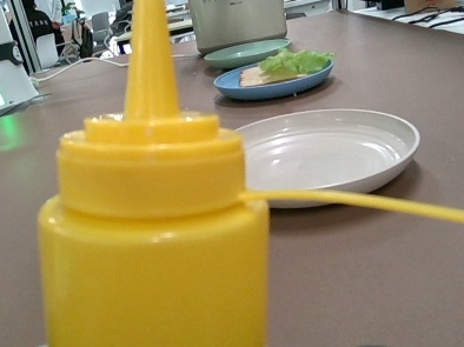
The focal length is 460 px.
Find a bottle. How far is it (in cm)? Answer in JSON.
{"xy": [153, 249], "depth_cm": 8.2}
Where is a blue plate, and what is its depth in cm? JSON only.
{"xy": [221, 82], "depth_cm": 77.7}
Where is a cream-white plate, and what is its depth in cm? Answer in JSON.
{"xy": [322, 149], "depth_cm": 45.5}
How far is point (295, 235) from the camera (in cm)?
33.0
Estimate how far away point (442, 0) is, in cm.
123.1
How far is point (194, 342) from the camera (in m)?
0.086
